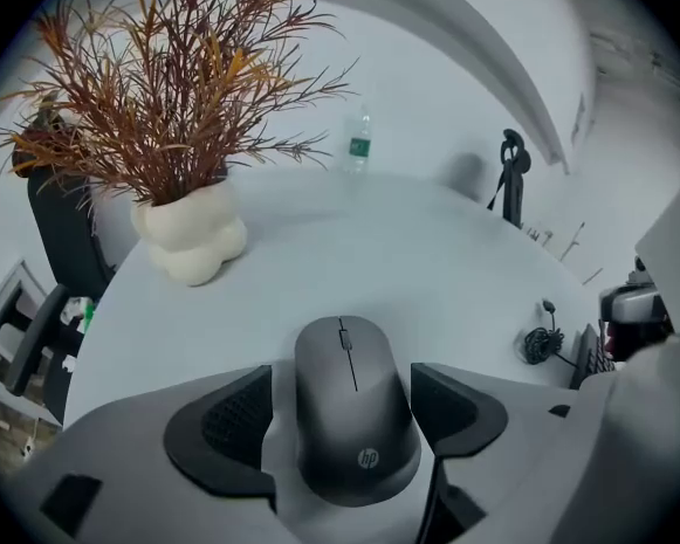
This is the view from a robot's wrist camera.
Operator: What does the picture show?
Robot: A wide-angle view from a gripper shows a dark HP computer mouse between its jaws over a pale table, with a vase of reddish-brown foliage, a plastic bottle and some black cables or gear nearby.
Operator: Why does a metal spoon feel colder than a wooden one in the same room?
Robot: Metal conducts heat away from your hand faster than wood does.
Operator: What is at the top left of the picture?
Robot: It's a cream-coloured, rounded vase holding reddish-brown foliage.
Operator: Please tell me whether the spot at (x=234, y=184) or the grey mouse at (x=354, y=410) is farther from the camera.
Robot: the spot at (x=234, y=184)
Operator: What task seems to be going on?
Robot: The gripper seems to be picking up or putting down a computer mouse.
